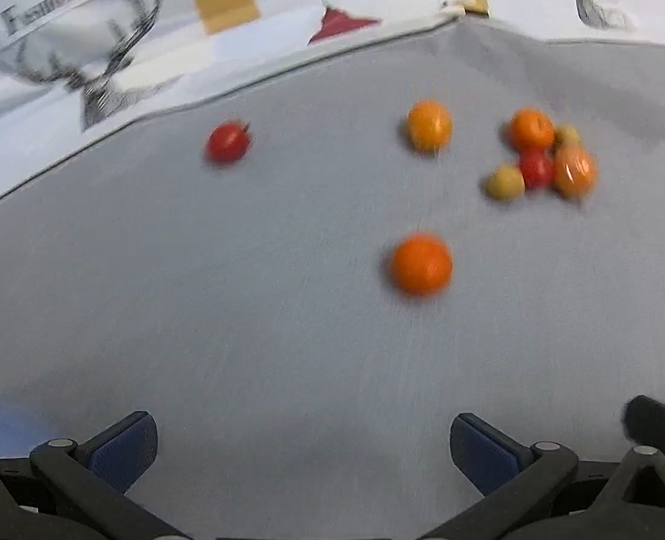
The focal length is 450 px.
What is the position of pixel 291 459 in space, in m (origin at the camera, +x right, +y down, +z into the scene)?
(-0.021, 0.101, 0.226)

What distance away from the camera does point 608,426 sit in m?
0.223

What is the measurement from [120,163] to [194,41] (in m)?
0.173

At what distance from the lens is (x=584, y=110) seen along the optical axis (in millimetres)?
352

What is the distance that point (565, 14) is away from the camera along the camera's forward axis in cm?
45.4

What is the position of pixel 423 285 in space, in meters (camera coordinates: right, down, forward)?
(0.053, 0.008, 0.261)

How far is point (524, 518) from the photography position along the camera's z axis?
6.6cm

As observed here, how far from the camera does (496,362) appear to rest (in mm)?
249

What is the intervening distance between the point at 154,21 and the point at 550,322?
452mm

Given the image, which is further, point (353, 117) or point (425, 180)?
point (353, 117)

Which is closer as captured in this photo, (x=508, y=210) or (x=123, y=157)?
(x=508, y=210)

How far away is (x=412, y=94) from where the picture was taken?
36.1 cm

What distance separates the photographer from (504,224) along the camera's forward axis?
0.299m

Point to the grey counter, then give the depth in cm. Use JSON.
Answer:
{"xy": [137, 327], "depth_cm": 26.8}

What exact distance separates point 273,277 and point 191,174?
0.115m

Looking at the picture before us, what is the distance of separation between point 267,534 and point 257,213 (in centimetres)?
20.5

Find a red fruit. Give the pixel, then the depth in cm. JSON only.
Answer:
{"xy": [228, 140], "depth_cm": 32.1}

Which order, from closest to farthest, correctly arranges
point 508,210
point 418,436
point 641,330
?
point 418,436, point 641,330, point 508,210

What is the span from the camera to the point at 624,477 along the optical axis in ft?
0.232
